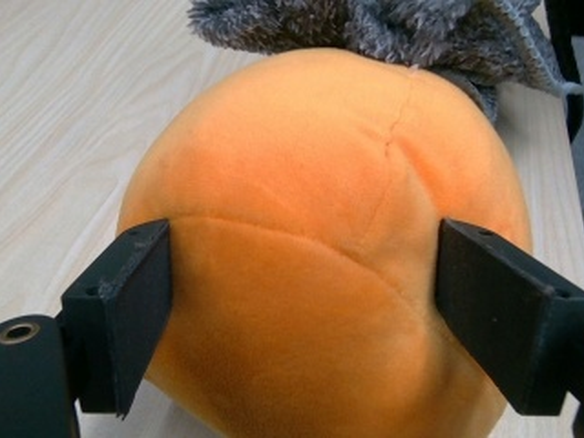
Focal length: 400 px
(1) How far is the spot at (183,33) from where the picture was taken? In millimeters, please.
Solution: 296
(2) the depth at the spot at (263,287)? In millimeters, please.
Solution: 87
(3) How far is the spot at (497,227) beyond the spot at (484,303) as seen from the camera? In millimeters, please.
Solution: 21
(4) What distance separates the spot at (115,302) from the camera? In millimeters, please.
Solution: 62
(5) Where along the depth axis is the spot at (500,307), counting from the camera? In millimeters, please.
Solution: 76
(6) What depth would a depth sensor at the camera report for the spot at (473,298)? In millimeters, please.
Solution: 83
